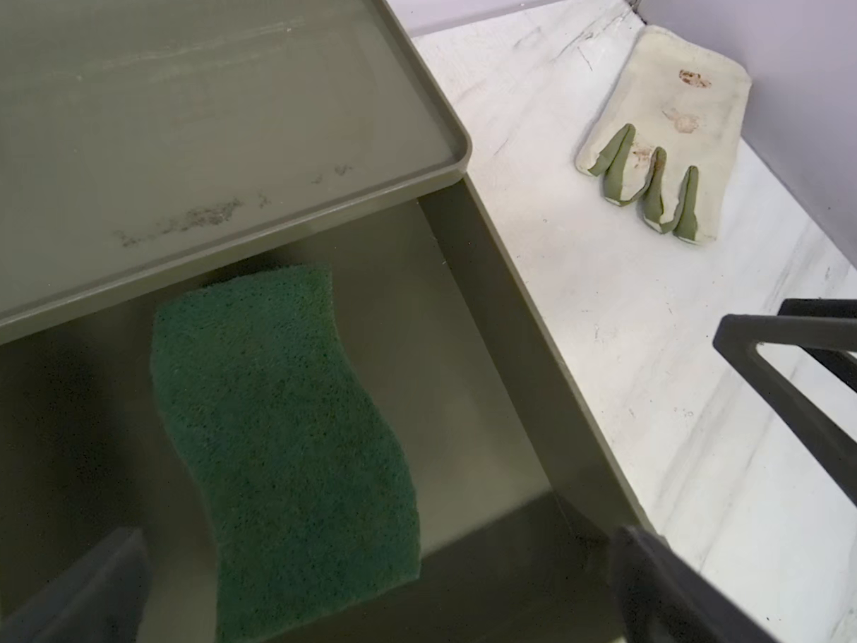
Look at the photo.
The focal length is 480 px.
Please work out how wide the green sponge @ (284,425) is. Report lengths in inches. Close to 2.7 inches.
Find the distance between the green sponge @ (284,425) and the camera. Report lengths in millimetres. 166 millimetres or so.
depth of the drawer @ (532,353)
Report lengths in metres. 0.191 metres, roughly.
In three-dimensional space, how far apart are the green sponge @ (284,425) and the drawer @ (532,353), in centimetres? I get 9.9 centimetres.
